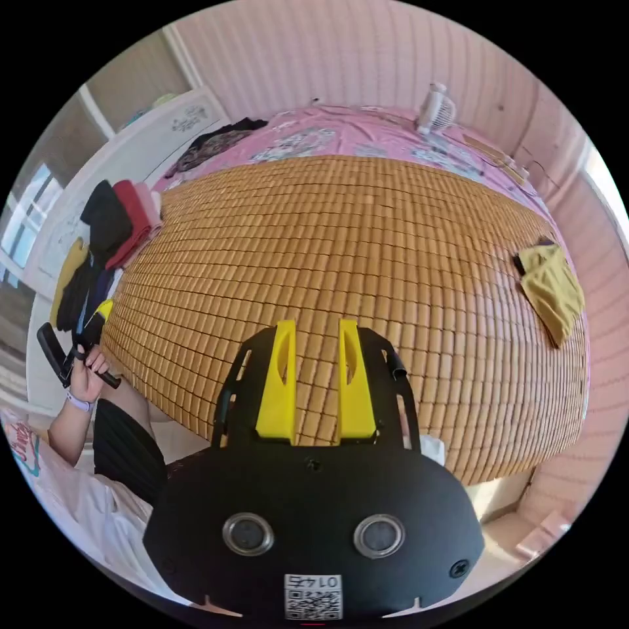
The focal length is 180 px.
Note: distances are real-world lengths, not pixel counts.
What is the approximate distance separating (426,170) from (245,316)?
2.242 feet

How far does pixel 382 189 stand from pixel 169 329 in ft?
2.095

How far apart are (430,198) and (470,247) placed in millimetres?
177

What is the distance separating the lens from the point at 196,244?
0.425 m

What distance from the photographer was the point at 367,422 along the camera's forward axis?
60mm

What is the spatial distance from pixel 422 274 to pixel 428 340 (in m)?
0.125

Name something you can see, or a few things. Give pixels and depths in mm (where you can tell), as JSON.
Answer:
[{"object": "bamboo mat", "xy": [360, 249], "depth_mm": 343}, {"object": "yellow short sleeve", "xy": [553, 291]}, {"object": "pink sheet", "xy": [341, 134]}]

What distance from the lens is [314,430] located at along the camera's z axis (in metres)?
0.259

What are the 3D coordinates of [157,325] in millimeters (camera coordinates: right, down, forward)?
(-402, 11, 362)

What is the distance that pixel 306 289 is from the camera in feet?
1.093

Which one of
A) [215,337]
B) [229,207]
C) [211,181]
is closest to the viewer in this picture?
[215,337]

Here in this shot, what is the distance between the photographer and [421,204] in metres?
0.365

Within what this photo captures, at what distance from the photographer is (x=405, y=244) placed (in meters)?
0.333

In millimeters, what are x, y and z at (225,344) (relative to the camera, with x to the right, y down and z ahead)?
(-173, 44, 320)

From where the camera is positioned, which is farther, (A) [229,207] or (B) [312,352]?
(A) [229,207]

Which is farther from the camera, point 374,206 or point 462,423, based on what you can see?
point 374,206

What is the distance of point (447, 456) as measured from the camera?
212 millimetres

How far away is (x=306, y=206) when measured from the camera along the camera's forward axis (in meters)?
0.402
